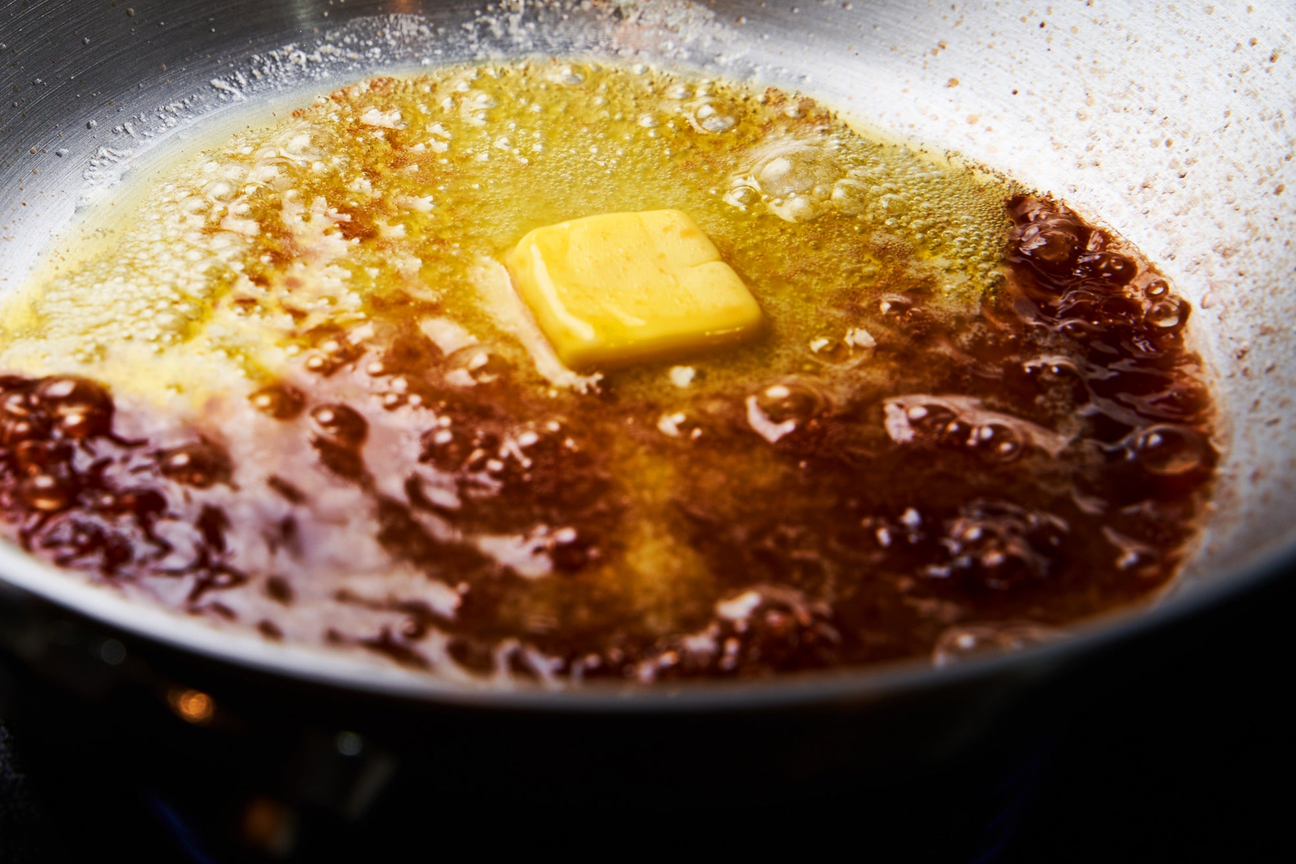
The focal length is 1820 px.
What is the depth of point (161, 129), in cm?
26.3
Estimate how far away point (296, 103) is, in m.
0.268
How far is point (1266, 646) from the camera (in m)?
0.210
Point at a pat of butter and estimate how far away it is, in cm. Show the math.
Pixel: (630, 288)
Edge pixels: (506, 268), (762, 311)
Span in pixels = √((762 − 506)² + (311 − 268)²) = 260 px
Physical span ≈ 3.2 cm
Distance = focal length × physical span / span in pixels = 1820 × 3.2 / 260 = 22.4 cm
